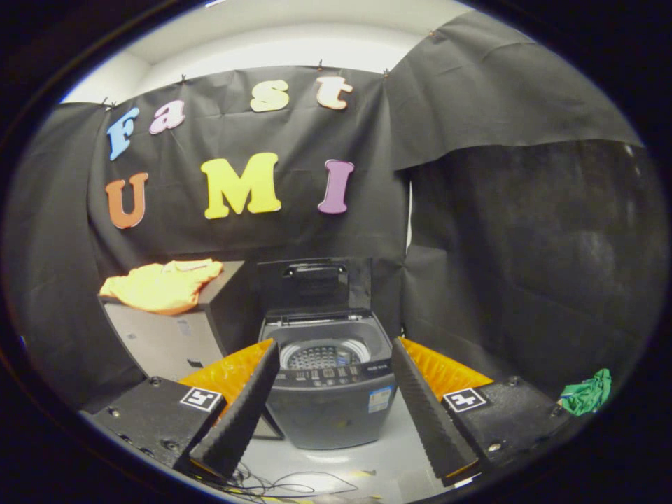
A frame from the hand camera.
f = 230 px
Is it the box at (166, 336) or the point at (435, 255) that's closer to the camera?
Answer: The box at (166, 336).
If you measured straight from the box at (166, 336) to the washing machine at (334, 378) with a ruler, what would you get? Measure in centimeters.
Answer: Around 42.2 centimeters.
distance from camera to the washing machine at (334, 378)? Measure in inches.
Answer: Around 18.1 inches.
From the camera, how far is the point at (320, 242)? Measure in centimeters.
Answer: Around 107.0 centimeters.
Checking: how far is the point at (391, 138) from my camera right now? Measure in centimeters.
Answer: Around 90.7 centimeters.
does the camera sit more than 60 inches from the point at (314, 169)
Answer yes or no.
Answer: No.
